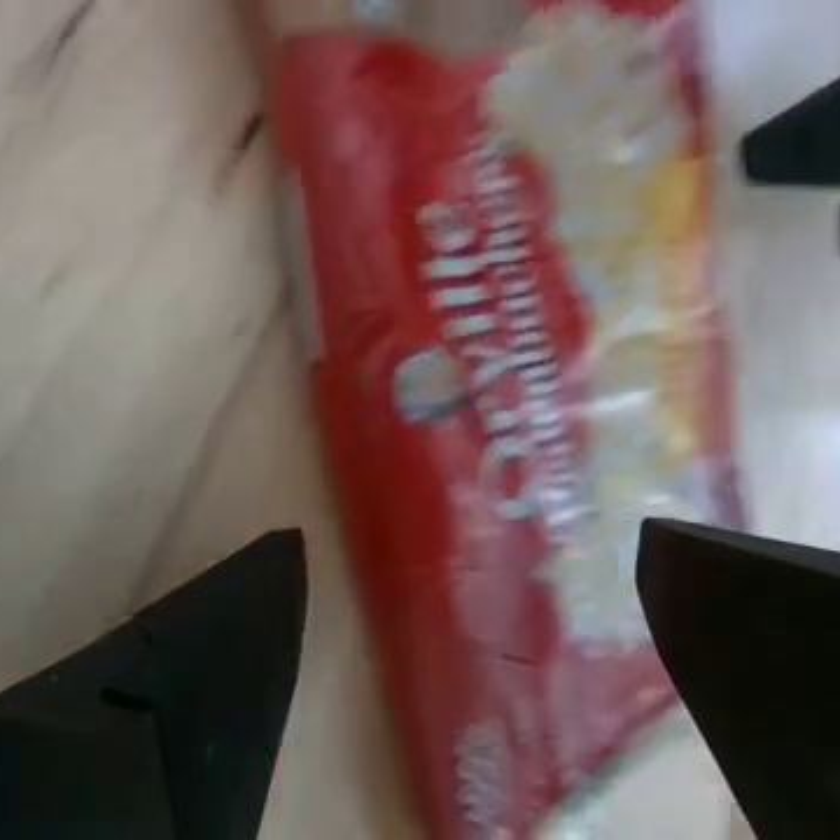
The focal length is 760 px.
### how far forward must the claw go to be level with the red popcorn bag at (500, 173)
0.4 inches

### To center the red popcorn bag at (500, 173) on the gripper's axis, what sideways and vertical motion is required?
0.1 inches to the right, then 2.1 inches up

